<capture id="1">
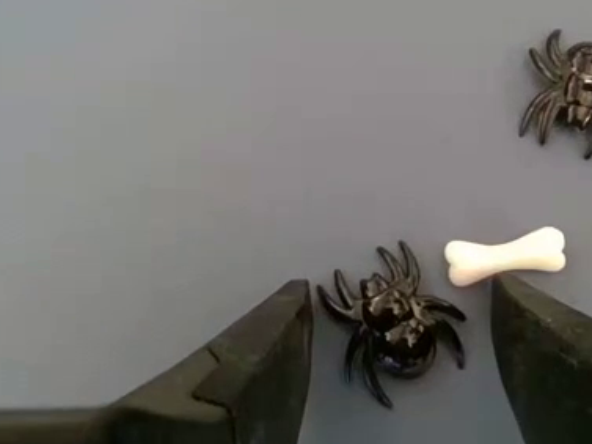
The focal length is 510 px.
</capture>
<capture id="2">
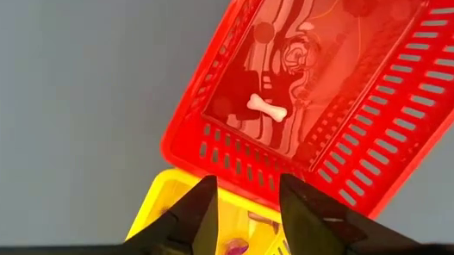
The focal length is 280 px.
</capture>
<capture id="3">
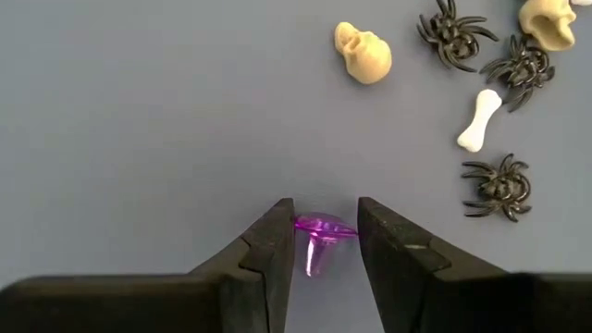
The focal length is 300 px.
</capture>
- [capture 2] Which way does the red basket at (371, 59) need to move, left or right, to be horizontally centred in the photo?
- left
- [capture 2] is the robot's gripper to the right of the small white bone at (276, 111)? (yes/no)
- no
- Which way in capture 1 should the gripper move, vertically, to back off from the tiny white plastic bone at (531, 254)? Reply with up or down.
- down
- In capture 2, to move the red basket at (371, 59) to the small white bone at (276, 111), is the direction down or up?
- down
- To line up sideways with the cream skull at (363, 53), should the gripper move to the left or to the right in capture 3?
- right
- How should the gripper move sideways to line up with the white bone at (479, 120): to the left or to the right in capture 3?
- right
